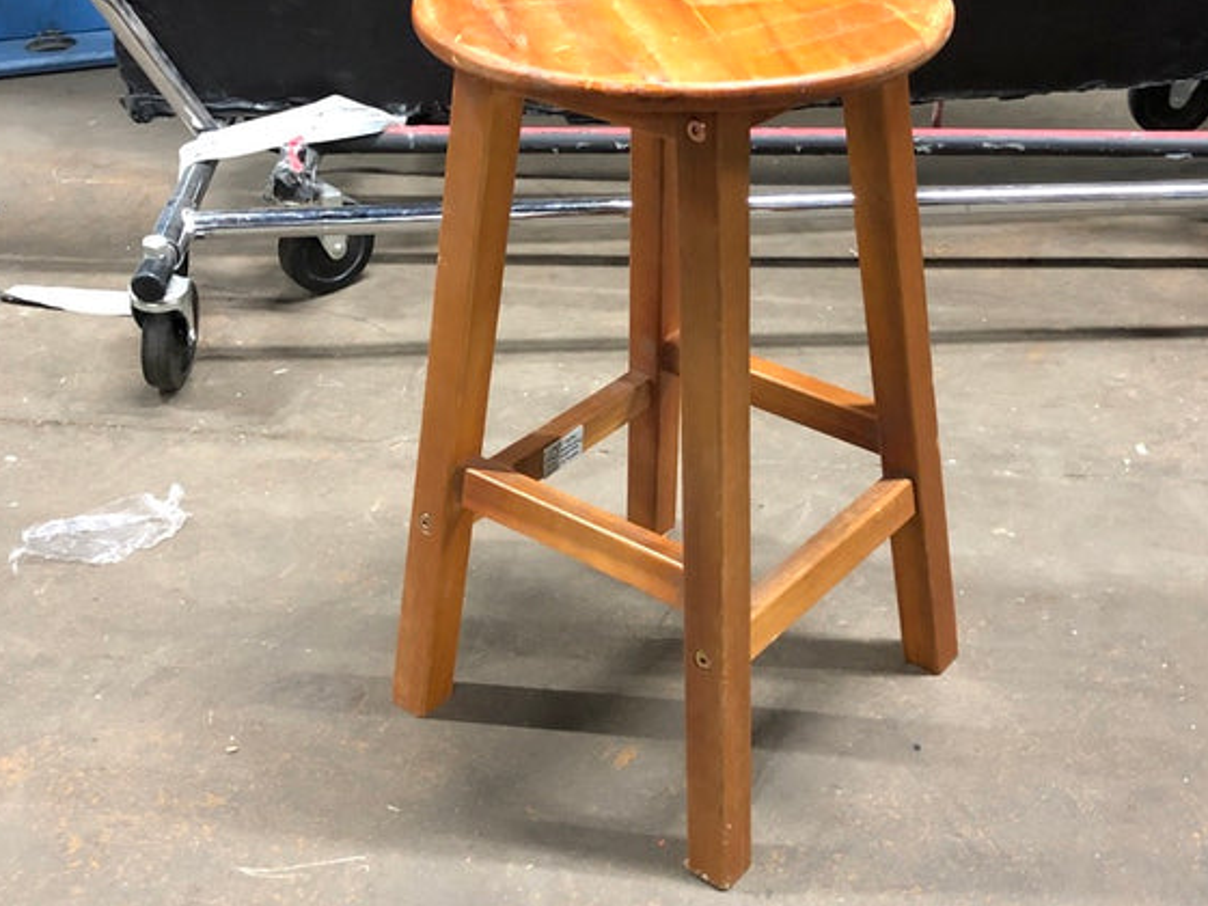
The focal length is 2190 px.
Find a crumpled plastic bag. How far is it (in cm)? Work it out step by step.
Position in the image: (104, 531)
Edge pixels: (9, 555), (186, 512)
Size in pixels = √((186 - 9)² + (555 - 512)²) = 182 px
True size ≈ 14.1 cm
Depth = focal length × true size / size in pixels = 2190 × 14.1 / 182 = 169.7 cm
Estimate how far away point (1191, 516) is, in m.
1.727
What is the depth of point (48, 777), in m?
1.457
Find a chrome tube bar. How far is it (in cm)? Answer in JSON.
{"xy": [792, 203], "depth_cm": 202.3}
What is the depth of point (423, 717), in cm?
151.4
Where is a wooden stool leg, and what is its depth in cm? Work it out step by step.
Position in the image: (717, 492)
Edge pixels: (717, 124), (723, 887)
Size in pixels = √((723 - 717)² + (887 - 124)²) = 763 px
True size ≈ 46.0 cm
Depth = focal length × true size / size in pixels = 2190 × 46.0 / 763 = 132.0 cm
